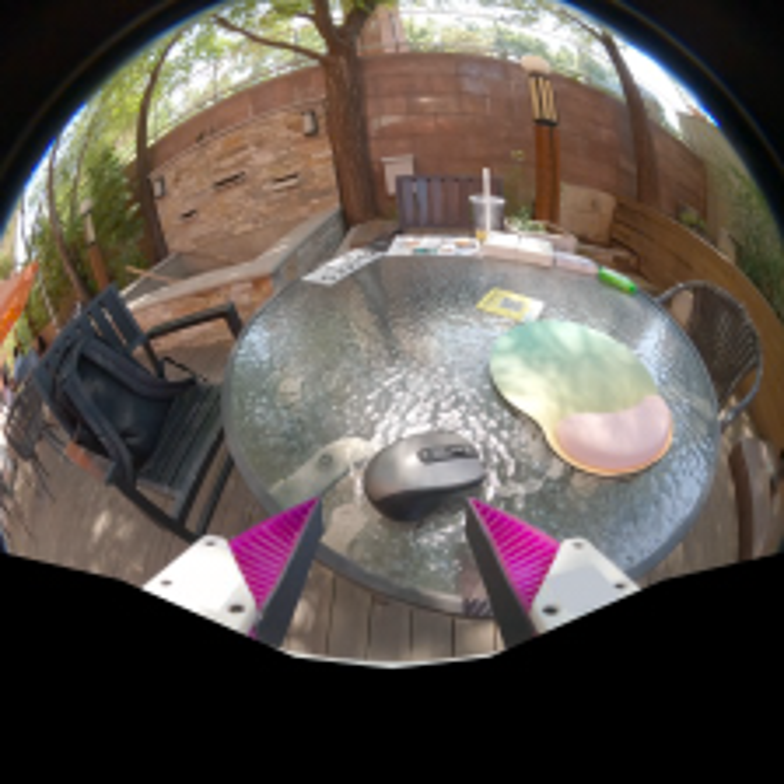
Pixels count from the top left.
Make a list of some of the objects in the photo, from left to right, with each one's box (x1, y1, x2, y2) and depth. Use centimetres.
1. black computer mouse: [364, 430, 486, 522], 20.9 cm
2. black outdoor chair: [396, 175, 504, 234], 115.8 cm
3. clear plastic cup: [469, 196, 504, 242], 61.3 cm
4. yellow card: [476, 287, 542, 322], 43.4 cm
5. white box: [483, 231, 553, 266], 56.2 cm
6. pastel mouse pad: [490, 318, 672, 476], 27.3 cm
7. green marker: [598, 266, 637, 294], 48.4 cm

